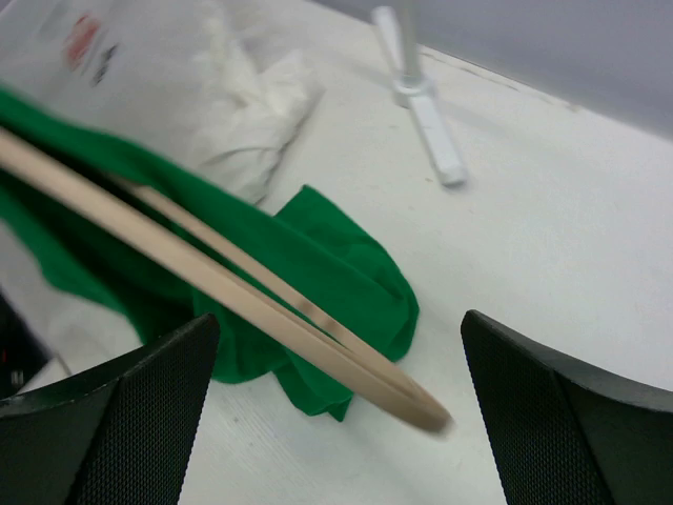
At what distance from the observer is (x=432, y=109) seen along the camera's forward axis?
22.44 inches

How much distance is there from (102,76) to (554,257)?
0.566 meters

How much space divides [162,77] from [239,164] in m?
0.155

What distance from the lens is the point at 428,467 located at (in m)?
0.401

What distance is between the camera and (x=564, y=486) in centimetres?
8.1

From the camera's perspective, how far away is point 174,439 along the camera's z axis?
0.360 ft

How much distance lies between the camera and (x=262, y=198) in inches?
23.07

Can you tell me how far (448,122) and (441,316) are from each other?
282mm

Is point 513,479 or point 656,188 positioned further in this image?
point 656,188

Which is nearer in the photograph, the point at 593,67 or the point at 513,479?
the point at 513,479

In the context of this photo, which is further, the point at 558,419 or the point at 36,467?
the point at 558,419

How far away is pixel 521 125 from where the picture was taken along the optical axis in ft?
1.808

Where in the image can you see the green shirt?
(337, 276)

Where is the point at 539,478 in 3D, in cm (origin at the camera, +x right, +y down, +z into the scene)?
(4.4, 4.9, 9.2)

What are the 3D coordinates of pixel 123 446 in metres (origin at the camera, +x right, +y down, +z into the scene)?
(-0.046, 0.039, 0.086)

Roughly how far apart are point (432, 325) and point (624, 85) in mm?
404

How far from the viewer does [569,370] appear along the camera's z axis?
9.0 centimetres

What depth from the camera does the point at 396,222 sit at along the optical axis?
527 millimetres
